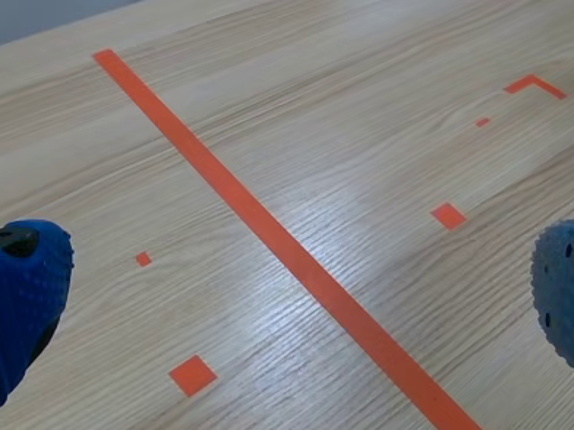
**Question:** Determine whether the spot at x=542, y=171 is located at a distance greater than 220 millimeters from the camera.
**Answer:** yes

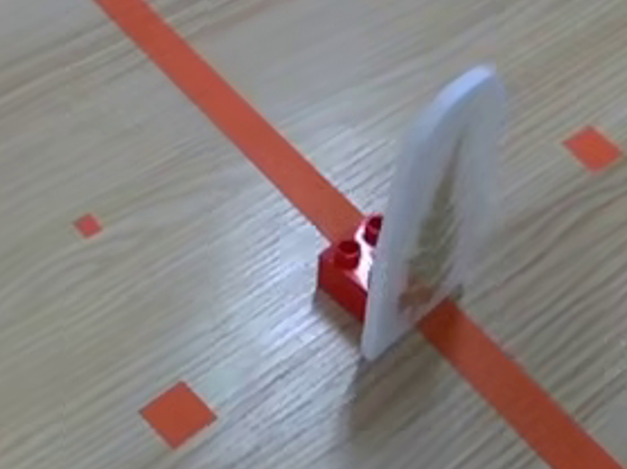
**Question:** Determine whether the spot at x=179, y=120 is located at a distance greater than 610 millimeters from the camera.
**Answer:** no

